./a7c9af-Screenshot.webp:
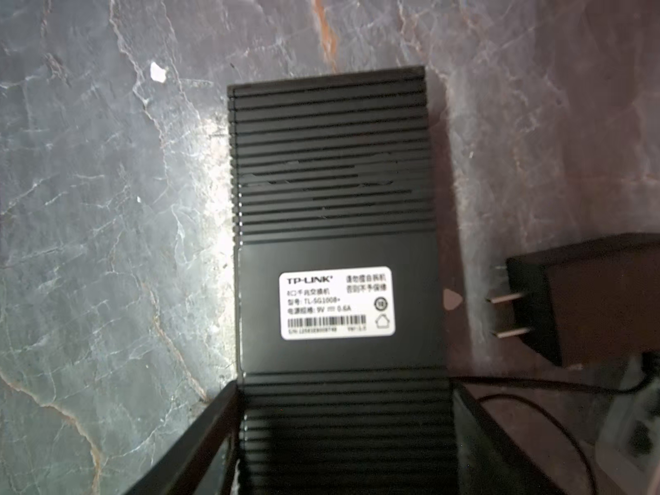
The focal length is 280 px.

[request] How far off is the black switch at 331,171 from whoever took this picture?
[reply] 9.2cm
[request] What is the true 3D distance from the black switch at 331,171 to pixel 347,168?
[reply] 0.5cm
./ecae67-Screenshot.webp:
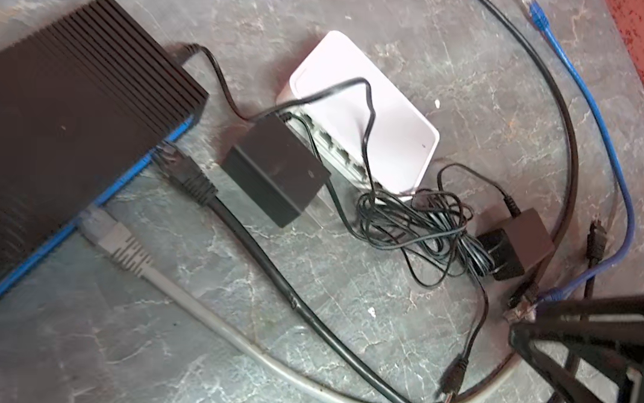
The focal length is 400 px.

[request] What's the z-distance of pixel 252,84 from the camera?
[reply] 25.7cm
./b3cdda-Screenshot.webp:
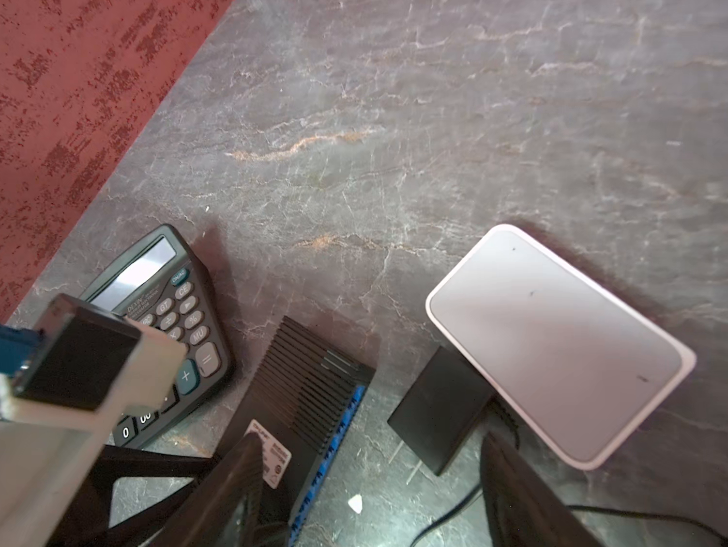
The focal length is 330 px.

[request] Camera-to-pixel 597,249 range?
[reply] 18.6cm
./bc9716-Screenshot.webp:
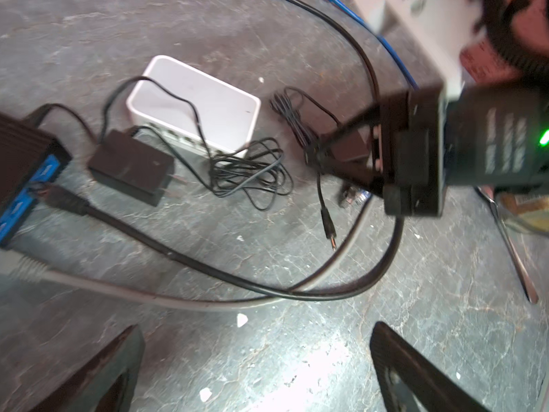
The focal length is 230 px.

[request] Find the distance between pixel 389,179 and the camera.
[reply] 14.3cm
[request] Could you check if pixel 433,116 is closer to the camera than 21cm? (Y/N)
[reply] Y
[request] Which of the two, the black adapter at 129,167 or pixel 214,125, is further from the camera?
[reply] pixel 214,125
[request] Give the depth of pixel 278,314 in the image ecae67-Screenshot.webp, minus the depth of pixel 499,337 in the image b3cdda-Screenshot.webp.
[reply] 4.6cm
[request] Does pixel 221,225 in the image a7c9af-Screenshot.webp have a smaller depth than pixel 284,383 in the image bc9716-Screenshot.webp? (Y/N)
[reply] Y
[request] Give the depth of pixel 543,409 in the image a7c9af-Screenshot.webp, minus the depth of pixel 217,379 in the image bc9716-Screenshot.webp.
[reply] -3.8cm
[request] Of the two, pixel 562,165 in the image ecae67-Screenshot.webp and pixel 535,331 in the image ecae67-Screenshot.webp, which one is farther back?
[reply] pixel 562,165 in the image ecae67-Screenshot.webp
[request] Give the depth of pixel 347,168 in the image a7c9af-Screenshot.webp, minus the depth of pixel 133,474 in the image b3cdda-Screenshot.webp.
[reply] -9.2cm
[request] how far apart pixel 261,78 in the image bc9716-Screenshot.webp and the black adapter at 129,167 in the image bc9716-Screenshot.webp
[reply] 18.6cm
